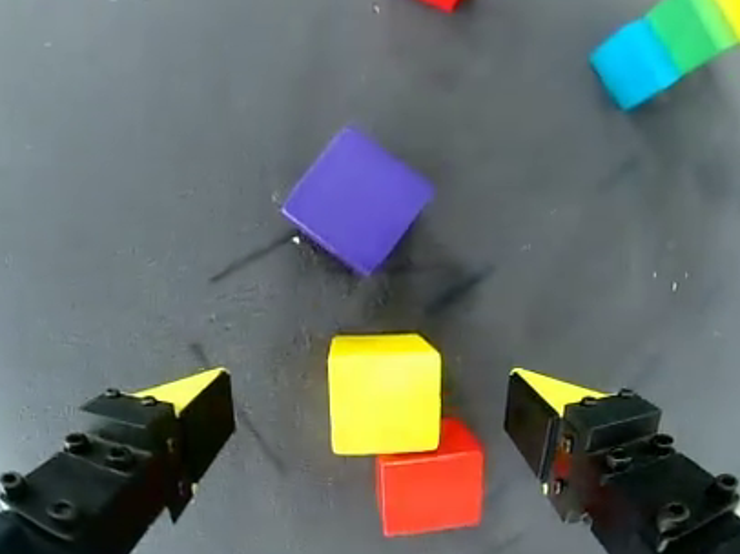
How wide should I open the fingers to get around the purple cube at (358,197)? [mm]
Approx. 30 millimeters.
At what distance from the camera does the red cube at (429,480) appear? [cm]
Approx. 9.4 centimeters.
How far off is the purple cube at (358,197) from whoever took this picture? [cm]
Approx. 9.9 centimeters.
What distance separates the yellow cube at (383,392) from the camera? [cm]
Approx. 9.4 centimeters.
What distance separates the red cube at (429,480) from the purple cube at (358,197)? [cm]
Approx. 8.2 centimeters.
